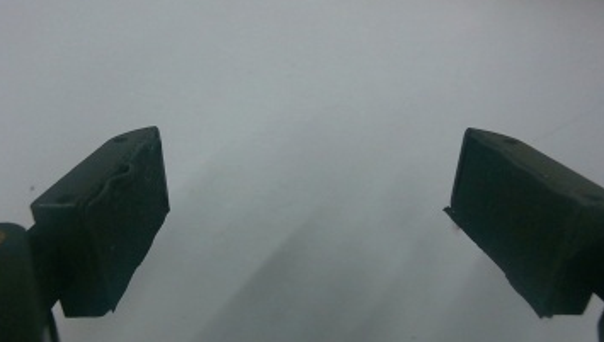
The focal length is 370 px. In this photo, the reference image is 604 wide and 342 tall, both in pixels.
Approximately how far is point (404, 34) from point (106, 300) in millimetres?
184

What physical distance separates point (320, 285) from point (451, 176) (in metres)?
0.069

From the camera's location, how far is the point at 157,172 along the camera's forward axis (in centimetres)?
9.3

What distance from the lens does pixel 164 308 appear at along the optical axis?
0.425 ft

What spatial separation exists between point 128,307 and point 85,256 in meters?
0.075

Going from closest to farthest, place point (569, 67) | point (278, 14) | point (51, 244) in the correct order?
point (51, 244), point (569, 67), point (278, 14)

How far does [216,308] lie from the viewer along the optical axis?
12.9 cm

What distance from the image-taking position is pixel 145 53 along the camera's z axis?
196 millimetres

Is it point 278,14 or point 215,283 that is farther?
point 278,14

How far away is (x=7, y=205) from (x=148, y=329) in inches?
3.48

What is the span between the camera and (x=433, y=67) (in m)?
0.183

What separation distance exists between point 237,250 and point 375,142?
0.242ft

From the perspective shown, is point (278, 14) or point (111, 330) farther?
point (278, 14)

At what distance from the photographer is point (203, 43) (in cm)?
19.8

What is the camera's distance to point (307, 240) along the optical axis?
141mm

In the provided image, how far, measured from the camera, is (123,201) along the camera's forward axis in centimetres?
7.7

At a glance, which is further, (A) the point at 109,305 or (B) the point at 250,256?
(B) the point at 250,256

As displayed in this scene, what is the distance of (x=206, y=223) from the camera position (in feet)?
0.477

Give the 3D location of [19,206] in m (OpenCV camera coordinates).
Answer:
(-0.121, 0.015, 0.153)

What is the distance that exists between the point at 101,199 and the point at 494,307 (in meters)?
0.124

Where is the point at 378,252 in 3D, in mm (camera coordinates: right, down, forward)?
(28, 30, 137)

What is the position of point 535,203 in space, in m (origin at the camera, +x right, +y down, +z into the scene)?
(0.046, 0.006, 0.074)

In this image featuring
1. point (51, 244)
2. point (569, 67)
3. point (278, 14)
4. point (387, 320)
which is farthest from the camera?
point (278, 14)
